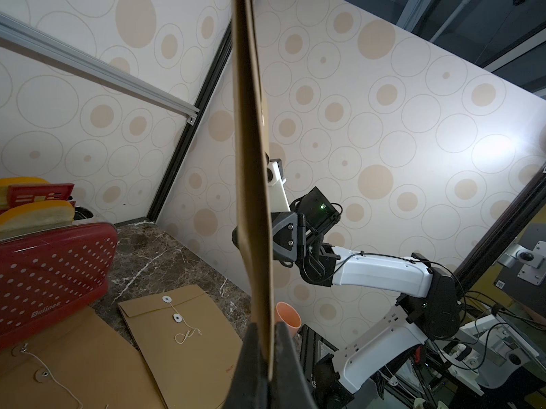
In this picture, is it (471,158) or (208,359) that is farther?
(471,158)

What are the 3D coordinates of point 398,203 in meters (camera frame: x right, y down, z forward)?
(0.399, -0.003, 0.747)

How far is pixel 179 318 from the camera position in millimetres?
577

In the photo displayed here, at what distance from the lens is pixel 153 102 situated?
67.2 cm

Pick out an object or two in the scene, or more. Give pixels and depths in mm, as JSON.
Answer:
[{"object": "red toaster", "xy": [22, 270], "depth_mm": 319}]

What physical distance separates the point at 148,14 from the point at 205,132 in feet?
1.240

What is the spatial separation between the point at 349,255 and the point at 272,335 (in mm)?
401

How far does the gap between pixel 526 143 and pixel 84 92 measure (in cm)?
113.6

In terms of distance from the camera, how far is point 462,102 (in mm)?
677

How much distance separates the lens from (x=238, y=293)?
793mm

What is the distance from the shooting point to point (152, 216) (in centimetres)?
92.2

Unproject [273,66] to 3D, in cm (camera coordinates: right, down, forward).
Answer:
(-0.1, -44.5, 79.1)

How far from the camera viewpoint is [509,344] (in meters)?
0.713

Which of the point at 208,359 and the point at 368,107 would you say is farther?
the point at 368,107

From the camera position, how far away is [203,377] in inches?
19.24

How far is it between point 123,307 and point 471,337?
100.7 cm

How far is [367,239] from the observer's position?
30.74 inches

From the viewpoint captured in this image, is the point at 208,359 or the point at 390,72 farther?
the point at 390,72
